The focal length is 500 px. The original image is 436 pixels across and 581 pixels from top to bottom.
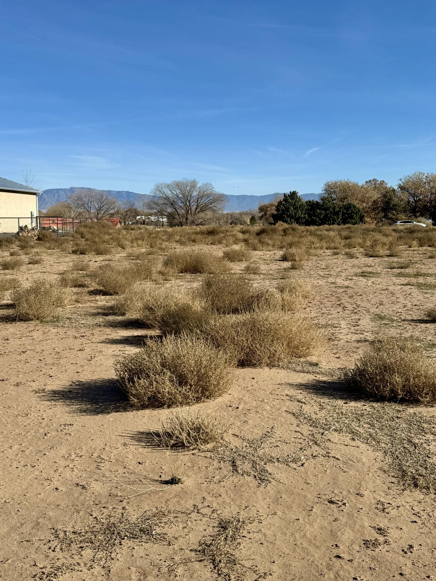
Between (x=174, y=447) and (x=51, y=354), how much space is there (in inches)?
137

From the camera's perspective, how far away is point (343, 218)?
55.0 metres

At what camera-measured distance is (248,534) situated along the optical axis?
10.3ft

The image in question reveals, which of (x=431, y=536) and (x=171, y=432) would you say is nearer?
(x=431, y=536)

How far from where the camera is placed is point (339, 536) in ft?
10.2

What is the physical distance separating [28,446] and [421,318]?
7261mm

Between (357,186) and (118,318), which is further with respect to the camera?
(357,186)

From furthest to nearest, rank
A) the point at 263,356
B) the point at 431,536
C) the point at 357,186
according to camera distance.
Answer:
the point at 357,186 → the point at 263,356 → the point at 431,536

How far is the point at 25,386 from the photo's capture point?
5758 mm

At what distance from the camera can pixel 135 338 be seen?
800cm

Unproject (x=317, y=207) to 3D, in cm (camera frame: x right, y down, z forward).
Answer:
(1107, -923, 5600)

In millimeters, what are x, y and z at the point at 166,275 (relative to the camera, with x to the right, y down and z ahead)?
(-1552, -439, 15062)

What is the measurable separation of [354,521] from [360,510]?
5.7 inches

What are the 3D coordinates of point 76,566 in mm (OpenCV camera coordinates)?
(-804, 1569, 2861)

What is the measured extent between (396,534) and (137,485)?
180cm

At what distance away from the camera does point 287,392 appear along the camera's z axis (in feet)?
18.1

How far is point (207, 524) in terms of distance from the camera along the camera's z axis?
10.6 ft

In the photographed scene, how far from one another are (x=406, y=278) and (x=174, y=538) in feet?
43.7

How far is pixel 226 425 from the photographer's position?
465 centimetres

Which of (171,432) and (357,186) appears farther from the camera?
(357,186)

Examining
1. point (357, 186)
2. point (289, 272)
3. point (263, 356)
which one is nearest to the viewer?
point (263, 356)

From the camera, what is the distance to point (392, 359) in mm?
5219

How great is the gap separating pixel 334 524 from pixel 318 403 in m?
2.01
